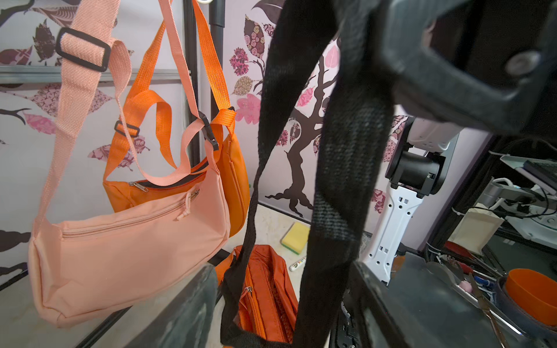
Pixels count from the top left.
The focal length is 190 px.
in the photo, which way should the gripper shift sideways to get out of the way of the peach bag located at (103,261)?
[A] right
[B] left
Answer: A
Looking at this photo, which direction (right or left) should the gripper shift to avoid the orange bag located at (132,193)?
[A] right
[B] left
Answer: A
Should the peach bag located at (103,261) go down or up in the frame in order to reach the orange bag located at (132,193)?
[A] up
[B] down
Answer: A
